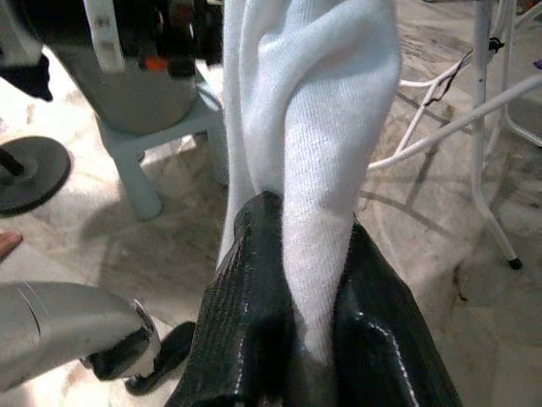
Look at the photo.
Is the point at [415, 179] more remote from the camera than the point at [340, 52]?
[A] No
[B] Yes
B
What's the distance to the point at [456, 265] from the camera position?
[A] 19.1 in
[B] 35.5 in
B
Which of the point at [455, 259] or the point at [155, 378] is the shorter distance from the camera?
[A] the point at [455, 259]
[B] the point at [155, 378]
B
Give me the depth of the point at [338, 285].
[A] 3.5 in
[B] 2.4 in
B
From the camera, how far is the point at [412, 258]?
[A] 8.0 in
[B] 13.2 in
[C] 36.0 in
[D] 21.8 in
C
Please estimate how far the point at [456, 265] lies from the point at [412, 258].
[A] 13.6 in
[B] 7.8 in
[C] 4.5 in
C
